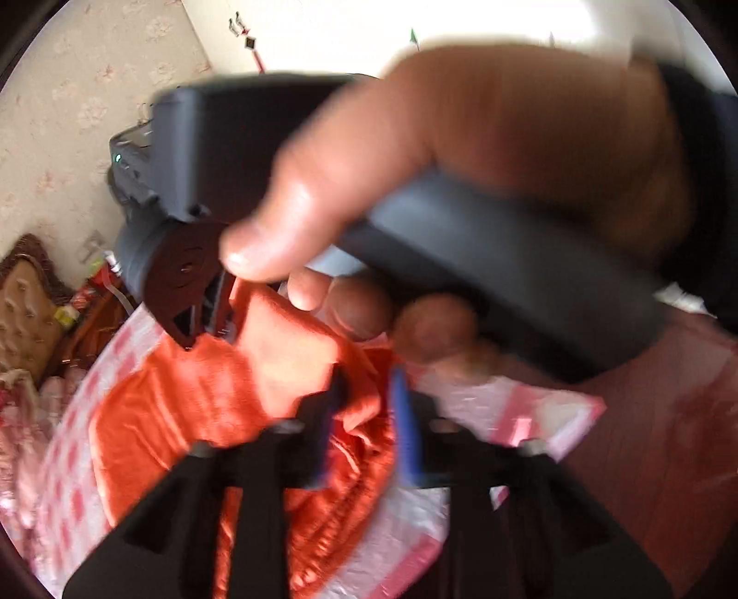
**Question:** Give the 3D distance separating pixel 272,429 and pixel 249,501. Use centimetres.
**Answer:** It's about 2.7cm.

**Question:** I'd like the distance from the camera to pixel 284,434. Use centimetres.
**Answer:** Pixel 284,434 sits about 7.0cm away.

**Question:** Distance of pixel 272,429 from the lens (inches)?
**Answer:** Close to 2.8in.

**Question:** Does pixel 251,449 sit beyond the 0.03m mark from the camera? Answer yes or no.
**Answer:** yes

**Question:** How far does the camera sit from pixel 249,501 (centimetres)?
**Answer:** 4.6cm, roughly.

